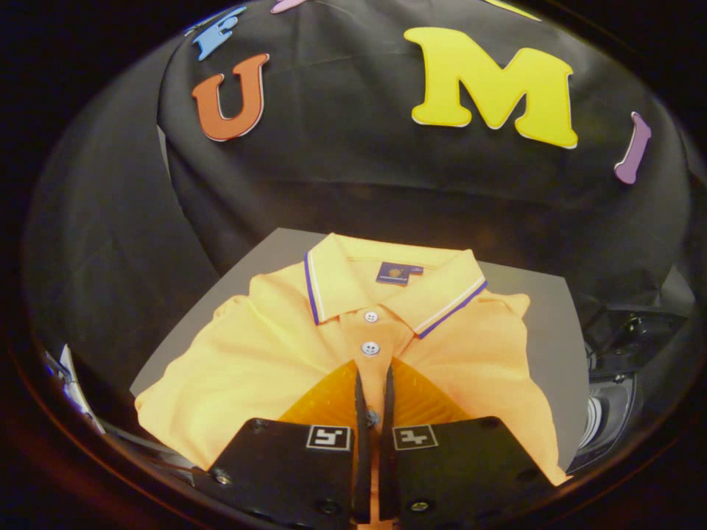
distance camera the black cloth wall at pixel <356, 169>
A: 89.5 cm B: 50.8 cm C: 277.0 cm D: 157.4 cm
B: 50.8 cm
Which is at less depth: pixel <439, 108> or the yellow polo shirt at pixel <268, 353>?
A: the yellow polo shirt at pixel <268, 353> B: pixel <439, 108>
A: the yellow polo shirt at pixel <268, 353>
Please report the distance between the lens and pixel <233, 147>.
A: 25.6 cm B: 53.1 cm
B: 53.1 cm
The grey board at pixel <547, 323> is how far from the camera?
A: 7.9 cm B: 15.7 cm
B: 15.7 cm
